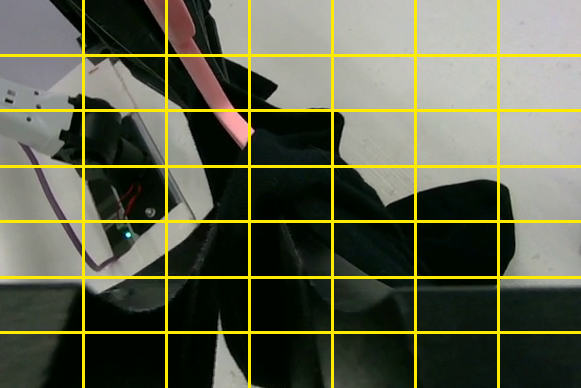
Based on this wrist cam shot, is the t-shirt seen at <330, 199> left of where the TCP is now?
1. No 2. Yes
1.
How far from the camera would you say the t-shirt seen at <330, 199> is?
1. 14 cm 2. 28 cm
1.
